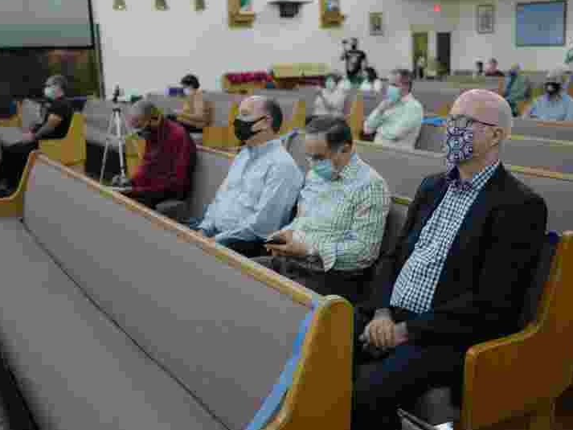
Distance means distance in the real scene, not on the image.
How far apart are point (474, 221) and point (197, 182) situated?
2422mm

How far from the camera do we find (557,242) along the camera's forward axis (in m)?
1.97

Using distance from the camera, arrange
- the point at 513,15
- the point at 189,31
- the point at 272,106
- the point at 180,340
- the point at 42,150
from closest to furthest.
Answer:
1. the point at 180,340
2. the point at 272,106
3. the point at 42,150
4. the point at 189,31
5. the point at 513,15

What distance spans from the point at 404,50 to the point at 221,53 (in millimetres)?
5357

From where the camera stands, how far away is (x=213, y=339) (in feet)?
5.91

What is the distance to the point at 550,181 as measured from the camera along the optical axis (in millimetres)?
2863

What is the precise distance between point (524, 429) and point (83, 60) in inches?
410

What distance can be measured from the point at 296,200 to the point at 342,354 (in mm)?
1669

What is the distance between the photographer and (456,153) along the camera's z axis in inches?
79.3

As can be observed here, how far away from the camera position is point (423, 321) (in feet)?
6.25

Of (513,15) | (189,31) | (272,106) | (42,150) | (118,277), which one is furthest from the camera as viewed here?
(513,15)

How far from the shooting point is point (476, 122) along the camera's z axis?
2009mm

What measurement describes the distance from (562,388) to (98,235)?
1.85 meters

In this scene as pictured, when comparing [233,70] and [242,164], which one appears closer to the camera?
[242,164]

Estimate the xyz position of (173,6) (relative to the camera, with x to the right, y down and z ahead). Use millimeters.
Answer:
(-2058, -3831, 12195)

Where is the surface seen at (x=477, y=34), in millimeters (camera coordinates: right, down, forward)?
(4776, -4515, 16289)

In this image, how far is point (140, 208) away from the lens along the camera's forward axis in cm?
252

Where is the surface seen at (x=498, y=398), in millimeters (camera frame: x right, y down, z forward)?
(602, 519, 1880)

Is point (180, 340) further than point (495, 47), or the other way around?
point (495, 47)

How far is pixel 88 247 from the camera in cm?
288

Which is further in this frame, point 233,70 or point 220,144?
point 233,70

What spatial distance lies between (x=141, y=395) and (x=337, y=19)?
13699 mm

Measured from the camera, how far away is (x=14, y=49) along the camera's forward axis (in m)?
10.3
